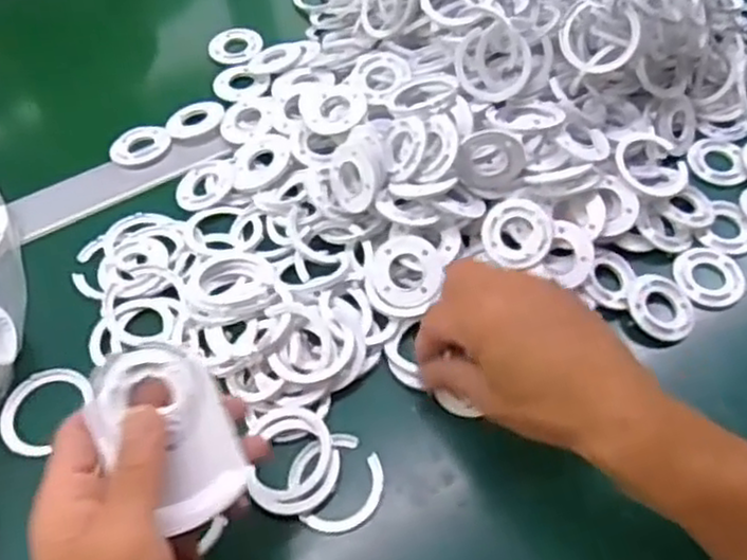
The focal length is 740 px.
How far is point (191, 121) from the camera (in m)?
0.561
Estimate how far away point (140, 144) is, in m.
0.549
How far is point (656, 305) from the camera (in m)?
0.454
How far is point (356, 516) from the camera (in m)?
0.395
